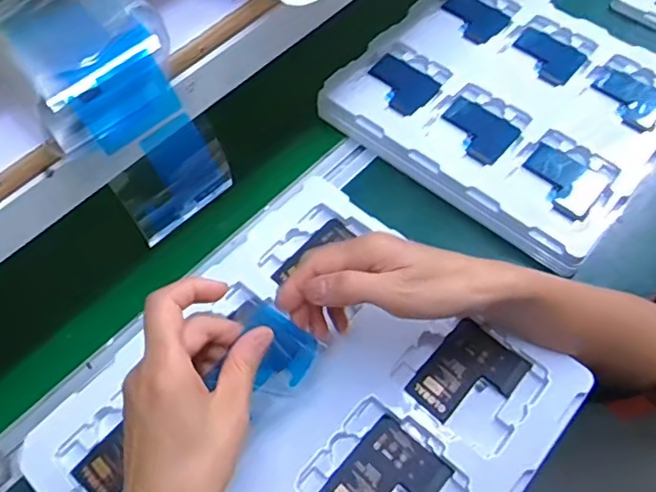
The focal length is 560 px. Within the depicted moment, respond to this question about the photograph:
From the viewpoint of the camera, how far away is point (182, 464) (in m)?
0.273

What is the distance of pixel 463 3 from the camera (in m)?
0.661

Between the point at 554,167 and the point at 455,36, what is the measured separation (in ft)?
0.643

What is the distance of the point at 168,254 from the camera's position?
23.12 inches

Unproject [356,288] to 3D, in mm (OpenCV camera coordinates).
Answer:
(17, 25, 336)

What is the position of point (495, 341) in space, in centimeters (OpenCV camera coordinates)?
(12.9, 7.4, 43.0)

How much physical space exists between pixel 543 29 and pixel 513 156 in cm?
18.7

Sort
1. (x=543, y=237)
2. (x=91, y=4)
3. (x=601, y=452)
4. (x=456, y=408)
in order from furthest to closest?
(x=601, y=452) → (x=543, y=237) → (x=456, y=408) → (x=91, y=4)

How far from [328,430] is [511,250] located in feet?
0.884

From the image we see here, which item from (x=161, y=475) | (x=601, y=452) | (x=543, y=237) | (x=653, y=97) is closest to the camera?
(x=161, y=475)

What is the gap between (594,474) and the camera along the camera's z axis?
64.6 centimetres

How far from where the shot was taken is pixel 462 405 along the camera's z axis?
409mm

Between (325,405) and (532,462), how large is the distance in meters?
0.146

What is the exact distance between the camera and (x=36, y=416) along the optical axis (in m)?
0.487

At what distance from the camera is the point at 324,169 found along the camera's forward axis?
1.982 ft

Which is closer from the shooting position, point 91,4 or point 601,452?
point 91,4

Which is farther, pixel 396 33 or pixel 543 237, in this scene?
pixel 396 33

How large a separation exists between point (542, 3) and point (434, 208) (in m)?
0.283

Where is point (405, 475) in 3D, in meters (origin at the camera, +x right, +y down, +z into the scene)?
(0.053, 0.158, 0.384)

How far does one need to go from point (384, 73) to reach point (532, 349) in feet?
1.148

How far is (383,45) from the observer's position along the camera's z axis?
0.635 metres

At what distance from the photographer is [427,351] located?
0.425 metres

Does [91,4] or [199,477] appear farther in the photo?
[91,4]
